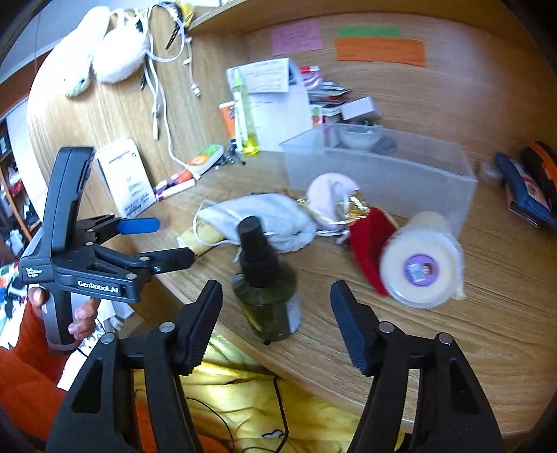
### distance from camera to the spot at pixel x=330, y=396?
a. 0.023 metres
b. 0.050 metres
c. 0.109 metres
c

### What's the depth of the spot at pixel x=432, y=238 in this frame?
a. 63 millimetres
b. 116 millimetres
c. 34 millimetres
b

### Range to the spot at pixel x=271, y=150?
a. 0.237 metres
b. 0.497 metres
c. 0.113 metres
b

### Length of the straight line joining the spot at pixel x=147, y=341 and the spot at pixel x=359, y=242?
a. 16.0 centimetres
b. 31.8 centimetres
a

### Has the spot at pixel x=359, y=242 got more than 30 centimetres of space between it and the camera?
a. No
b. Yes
a

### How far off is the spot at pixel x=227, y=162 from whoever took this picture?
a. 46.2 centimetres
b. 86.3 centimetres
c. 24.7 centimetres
a

